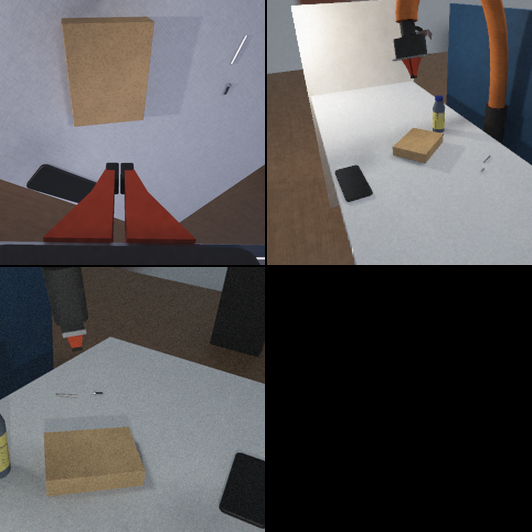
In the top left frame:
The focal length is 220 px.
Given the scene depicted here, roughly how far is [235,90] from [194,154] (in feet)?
0.54

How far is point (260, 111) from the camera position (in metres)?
0.49

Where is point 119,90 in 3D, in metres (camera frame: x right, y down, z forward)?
(-0.019, -0.064, 0.339)

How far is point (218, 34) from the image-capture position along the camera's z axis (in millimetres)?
362

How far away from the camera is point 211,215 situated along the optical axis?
240.2cm

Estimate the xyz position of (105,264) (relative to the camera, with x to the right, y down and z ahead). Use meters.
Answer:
(-0.009, 0.043, 0.072)

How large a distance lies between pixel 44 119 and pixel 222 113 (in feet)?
1.14

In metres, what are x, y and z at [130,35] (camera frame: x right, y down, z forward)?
(-0.003, -0.128, 0.294)

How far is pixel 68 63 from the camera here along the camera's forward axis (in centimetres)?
29.5

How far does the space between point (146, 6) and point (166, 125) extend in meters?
0.22

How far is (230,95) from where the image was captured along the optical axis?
446 millimetres

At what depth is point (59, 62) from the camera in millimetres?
323

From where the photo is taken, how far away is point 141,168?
0.51 m

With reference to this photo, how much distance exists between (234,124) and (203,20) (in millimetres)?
245

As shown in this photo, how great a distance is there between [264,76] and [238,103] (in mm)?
63

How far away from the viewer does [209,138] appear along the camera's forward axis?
1.664 feet

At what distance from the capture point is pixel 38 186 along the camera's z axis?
17.98 inches
